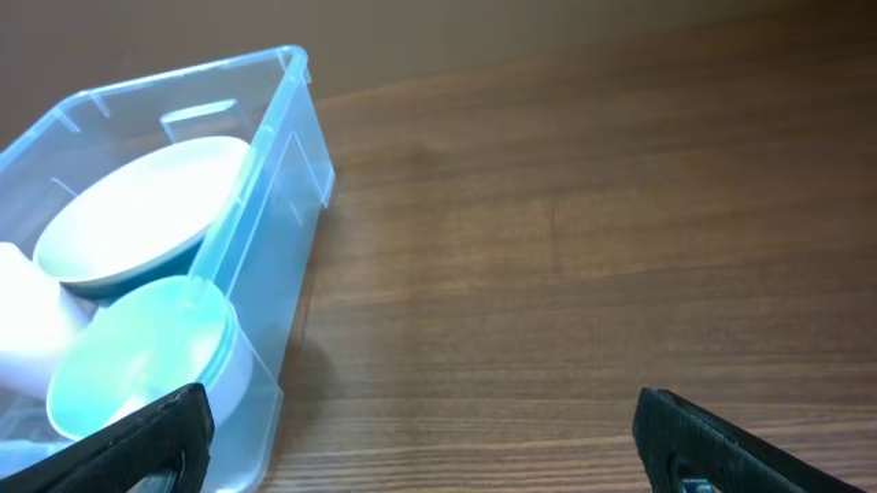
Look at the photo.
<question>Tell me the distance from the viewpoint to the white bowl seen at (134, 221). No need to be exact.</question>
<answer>429 millimetres, roughly.</answer>
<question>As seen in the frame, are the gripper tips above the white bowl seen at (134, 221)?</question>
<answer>No.</answer>
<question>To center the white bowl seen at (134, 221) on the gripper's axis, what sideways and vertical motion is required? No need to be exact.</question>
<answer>Move 294 millimetres left and 86 millimetres down.</answer>
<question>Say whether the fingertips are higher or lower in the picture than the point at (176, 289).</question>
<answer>In the picture, the fingertips appear lower than the point at (176, 289).</answer>
